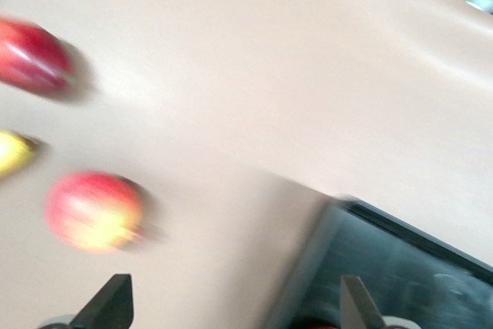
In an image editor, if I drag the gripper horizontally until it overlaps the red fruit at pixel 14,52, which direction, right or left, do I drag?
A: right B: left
B
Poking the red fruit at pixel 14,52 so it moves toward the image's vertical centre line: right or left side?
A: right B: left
B
